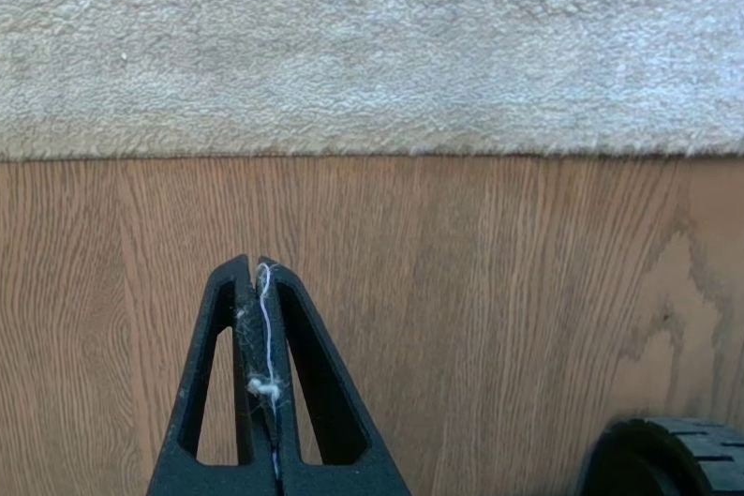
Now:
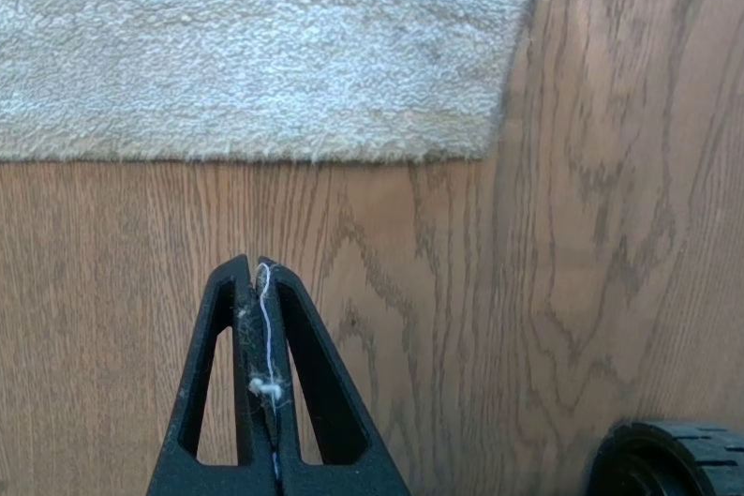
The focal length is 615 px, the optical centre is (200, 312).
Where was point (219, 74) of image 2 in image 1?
[597, 66]
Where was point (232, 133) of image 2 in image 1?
[603, 126]
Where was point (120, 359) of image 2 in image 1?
[421, 356]
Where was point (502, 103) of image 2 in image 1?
out of view
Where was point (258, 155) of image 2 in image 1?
[627, 148]
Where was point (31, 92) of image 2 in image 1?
[396, 84]
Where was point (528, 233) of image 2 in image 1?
out of view
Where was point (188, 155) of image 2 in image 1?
[549, 148]
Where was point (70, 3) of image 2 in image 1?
out of view
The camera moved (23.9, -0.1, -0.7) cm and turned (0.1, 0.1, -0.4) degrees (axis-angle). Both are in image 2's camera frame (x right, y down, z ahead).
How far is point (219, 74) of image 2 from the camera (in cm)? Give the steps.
In image 1: (597, 66)
Lens distortion: small
Corrected for the turn = (597, 66) rotated by (-0.1, -0.1, 0.4) degrees = (597, 70)
Shift in x = 597 - 219 = 378 px
Pixels from centre = 597 - 200 = 397 px
Depth = (focal length * move right - pixels from centre * move ahead) / shift = (615 * 23.9 - 397 * (-0.7)) / 378 = (14698.5 - (-277.9)) / 378 = 14976.4 / 378 = 39.6 cm
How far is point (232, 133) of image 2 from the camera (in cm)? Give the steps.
In image 1: (603, 126)
Lens distortion: small
Corrected for the turn = (603, 126) rotated by (-0.1, -0.1, 0.4) degrees = (603, 130)
Shift in x = 603 - 232 = 371 px
Pixels from centre = 603 - 200 = 403 px
Depth = (focal length * move right - pixels from centre * move ahead) / shift = (615 * 23.9 - 403 * (-0.7)) / 371 = (14698.5 - (-282.1)) / 371 = 14980.6 / 371 = 40.4 cm
